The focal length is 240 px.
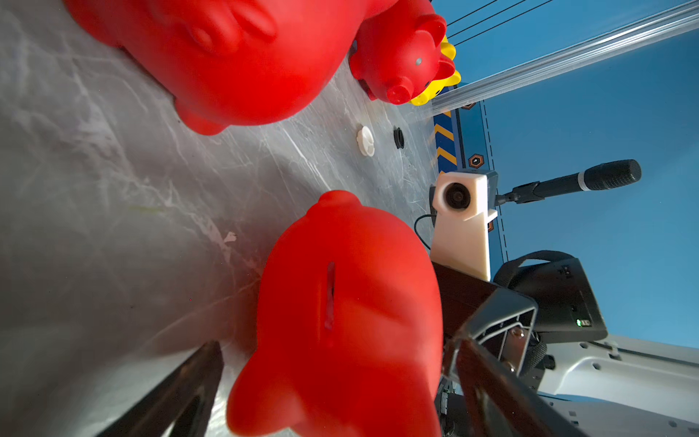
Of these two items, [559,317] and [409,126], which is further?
[409,126]

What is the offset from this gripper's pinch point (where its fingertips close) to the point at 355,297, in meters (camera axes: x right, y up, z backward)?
(0.005, 0.020, -0.001)

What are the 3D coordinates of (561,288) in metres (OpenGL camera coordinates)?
(0.188, -0.059, -0.209)

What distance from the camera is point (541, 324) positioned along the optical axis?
0.213m

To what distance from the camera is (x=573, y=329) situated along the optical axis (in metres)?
0.201

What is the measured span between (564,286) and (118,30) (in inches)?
12.48

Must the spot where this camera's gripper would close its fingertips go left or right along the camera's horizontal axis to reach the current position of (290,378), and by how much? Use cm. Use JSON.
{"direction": "left", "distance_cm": 2.0}

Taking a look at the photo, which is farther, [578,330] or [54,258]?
[578,330]

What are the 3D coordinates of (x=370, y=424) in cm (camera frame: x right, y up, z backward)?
(1.0, -6.6, -8.3)

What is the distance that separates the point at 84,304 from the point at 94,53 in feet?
0.310

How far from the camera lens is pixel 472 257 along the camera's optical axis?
19.3 cm

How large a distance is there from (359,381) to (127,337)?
0.311 ft

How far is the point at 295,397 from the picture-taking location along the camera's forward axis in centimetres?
9.2

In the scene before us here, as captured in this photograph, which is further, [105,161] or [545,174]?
[545,174]

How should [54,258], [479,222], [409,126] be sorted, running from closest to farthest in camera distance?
[54,258]
[479,222]
[409,126]

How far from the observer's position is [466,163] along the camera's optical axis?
2.654ft

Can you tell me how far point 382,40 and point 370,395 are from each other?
0.300 meters

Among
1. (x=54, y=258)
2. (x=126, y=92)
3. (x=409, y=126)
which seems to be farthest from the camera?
(x=409, y=126)

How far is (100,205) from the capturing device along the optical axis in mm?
97

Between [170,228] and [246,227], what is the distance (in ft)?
0.138

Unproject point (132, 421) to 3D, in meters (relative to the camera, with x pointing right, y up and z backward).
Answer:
(-0.050, -0.046, -0.058)

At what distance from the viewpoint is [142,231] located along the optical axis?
0.354ft

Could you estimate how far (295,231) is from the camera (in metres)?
0.118

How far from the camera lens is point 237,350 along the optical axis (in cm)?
13.9

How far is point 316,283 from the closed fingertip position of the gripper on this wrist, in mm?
27

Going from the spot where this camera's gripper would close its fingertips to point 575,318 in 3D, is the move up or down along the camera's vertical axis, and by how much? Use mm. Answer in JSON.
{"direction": "down", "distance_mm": 28}

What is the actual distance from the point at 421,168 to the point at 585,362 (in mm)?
416
